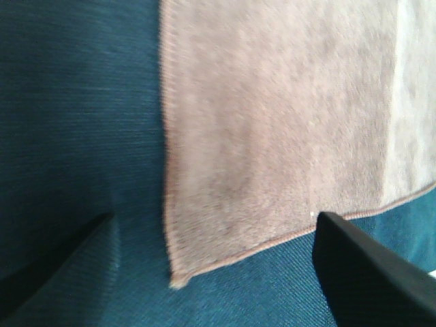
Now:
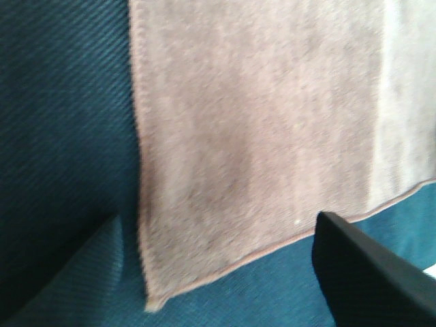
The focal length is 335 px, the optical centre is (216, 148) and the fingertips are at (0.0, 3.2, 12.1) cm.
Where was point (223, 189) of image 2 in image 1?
[241, 180]
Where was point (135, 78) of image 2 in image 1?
[163, 77]
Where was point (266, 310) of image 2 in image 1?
[281, 296]
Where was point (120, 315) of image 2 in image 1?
[148, 292]
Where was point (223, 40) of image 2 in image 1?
[245, 44]
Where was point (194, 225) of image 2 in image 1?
[214, 211]
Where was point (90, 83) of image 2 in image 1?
[123, 81]
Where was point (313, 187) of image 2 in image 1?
[327, 181]
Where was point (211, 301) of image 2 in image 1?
[229, 283]
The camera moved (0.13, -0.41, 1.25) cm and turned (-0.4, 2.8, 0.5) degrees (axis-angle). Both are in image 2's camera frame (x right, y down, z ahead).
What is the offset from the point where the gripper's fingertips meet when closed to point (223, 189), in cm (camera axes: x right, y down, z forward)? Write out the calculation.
Match in image 1: (241, 180)
Lens distortion: small
With the camera's turn undone = (241, 180) rotated by (0.4, -2.8, -0.5) degrees = (225, 177)
Parallax in y = 177 − 189 = -12 px
Pixels from centre = 177 − 148 = 29 px
Depth = (focal length × move down − pixels from centre × move ahead) ÷ parallax = (335 × (-0.41) − 29 × 1.25) ÷ (-12) = (-137.35 − 36.25) ÷ (-12) = -173.6 ÷ (-12) = 14.5 cm
Right of the camera = (x − centre x) × depth ÷ focal length = (223 − 216) × 14.5 ÷ 335 = 0.3 cm
Down from the camera = (y − centre y) × depth ÷ focal length = (189 − 148) × 14.5 ÷ 335 = 1.8 cm
From the fingertips = (right, down, depth) − fingertips = (0.3, 1.8, 14.5) − (0.0, 3.2, 12.1) = (0.3, -1.4, 2.4) cm
Between the fingers? no
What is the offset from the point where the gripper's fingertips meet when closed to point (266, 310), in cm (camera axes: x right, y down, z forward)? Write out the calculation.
Match in image 1: (281, 296)
Lens distortion: small
With the camera's turn undone = (281, 296) rotated by (0.4, -2.8, -0.5) degrees = (265, 292)
Parallax in y = 292 − 310 = -18 px
Pixels from centre = 292 − 148 = 144 px
Depth = (focal length × move down − pixels from centre × move ahead) ÷ parallax = (335 × (-0.41) − 144 × 1.25) ÷ (-18) = (-137.35 − 180) ÷ (-18) = -317.35 ÷ (-18) = 17.6 cm
Right of the camera = (x − centre x) × depth ÷ focal length = (266 − 216) × 17.6 ÷ 335 = 2.6 cm
Down from the camera = (y − centre y) × depth ÷ focal length = (310 − 148) × 17.6 ÷ 335 = 8.5 cm
From the fingertips = (right, down, depth) − fingertips = (2.6, 8.5, 17.6) − (0.0, 3.2, 12.1) = (2.6, 5.3, 5.5) cm
Between the fingers? no
